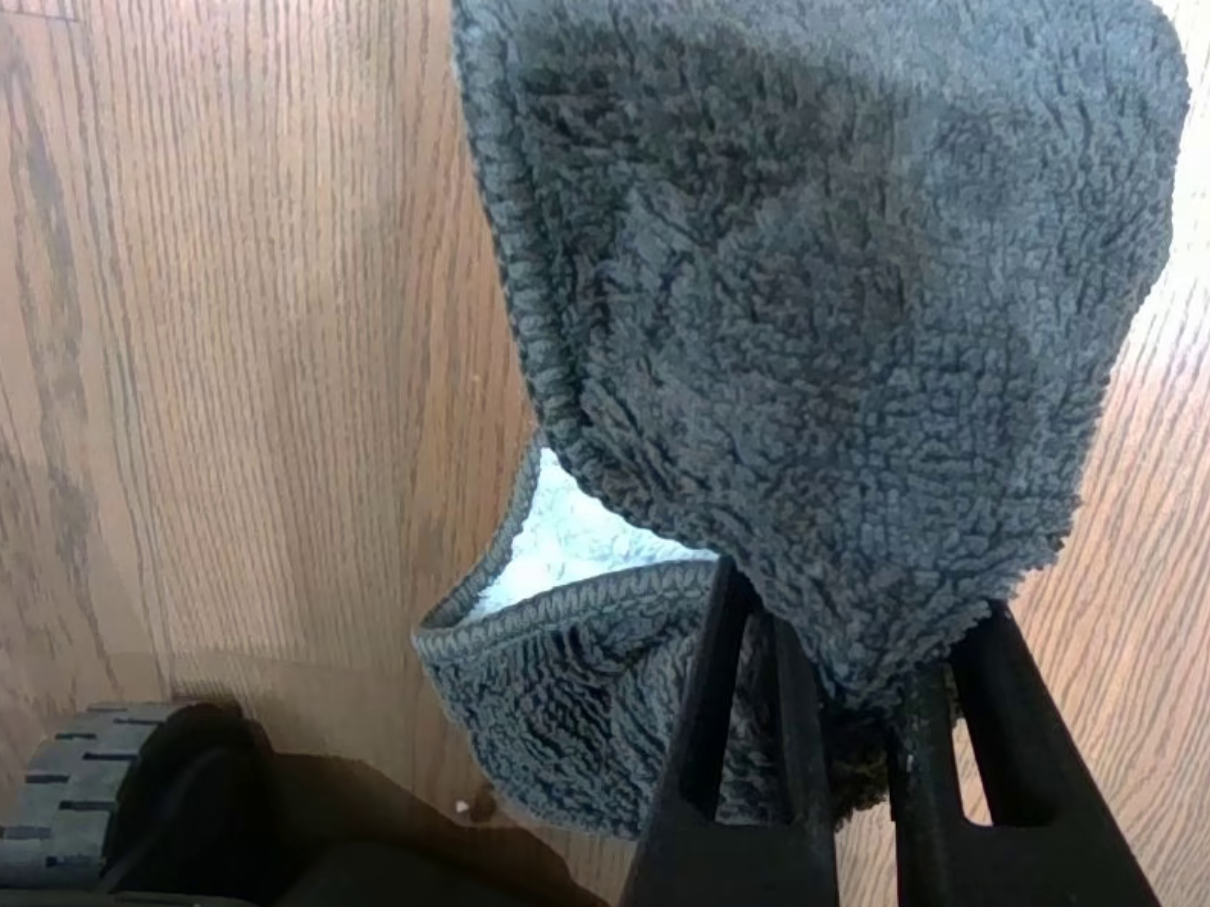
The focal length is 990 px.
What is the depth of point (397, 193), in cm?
42.7
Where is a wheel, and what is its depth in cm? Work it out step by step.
Location: (106, 765)
Endpoints: (56, 733), (146, 832)
Span in pixels = √((146 - 56)² + (832 - 733)²) = 134 px
Real span ≈ 6.3 cm
Depth = focal length · real span / span in pixels = 990 · 6.3 / 134 = 46.5 cm
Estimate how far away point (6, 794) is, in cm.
57.0
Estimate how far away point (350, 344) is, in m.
0.455
